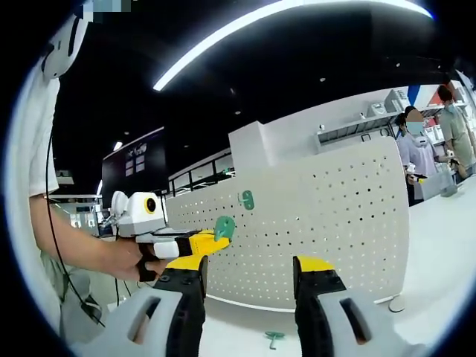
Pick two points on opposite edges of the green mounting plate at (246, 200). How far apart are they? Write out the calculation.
Real span ≈ 4.3 cm
Opposite edges: (242, 192), (251, 209)
Span in the image = √((251 − 242)² + (209 − 192)²) = 19 px
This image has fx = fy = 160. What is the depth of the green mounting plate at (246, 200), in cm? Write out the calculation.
Depth = focal length × real span / span in the image = 160 × 4.3 / 19 = 36.2 cm
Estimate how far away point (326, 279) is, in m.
0.06
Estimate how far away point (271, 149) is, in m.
2.98
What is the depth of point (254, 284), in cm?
34.9
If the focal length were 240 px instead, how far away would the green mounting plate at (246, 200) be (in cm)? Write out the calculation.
Depth = focal length × real span / span in the image = 240 × 4.3 / 19 = 54.3 cm
